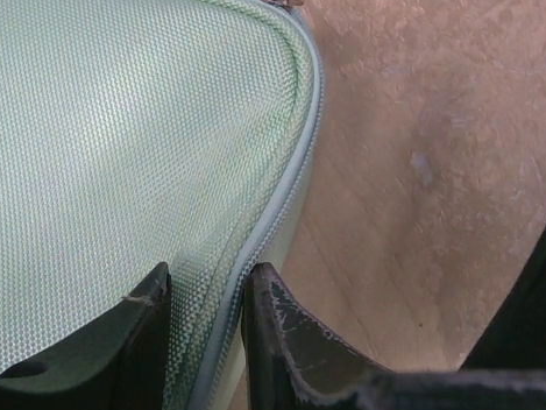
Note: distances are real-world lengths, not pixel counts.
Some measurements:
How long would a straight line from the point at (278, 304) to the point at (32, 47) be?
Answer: Close to 12.6cm.
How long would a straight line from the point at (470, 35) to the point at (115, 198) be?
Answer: Close to 19.7cm.
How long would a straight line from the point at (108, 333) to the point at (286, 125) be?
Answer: Close to 8.5cm.
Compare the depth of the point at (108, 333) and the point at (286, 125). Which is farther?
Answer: The more distant is the point at (286, 125).
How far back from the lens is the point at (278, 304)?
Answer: Somewhere near 11.1cm.
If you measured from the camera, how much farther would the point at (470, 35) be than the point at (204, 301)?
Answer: That's about 11.3cm.
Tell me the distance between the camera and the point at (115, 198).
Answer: I'd estimate 15.5cm.
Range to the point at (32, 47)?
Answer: It's roughly 16.5cm from the lens.
